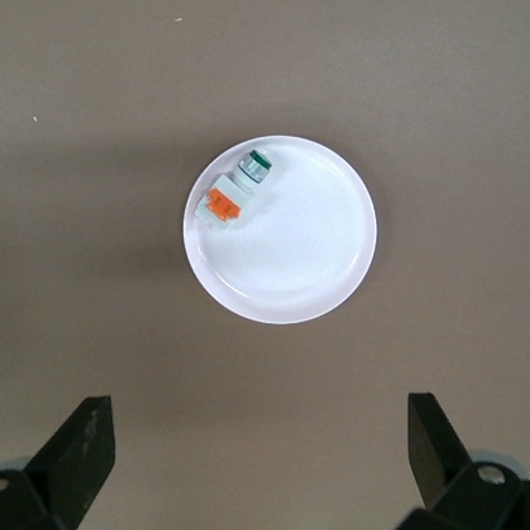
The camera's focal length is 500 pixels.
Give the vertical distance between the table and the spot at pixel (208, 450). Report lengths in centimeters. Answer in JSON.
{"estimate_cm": 0.0}
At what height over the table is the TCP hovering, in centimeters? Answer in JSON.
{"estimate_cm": 33.3}
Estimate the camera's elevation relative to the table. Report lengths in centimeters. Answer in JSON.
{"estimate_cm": 48.0}
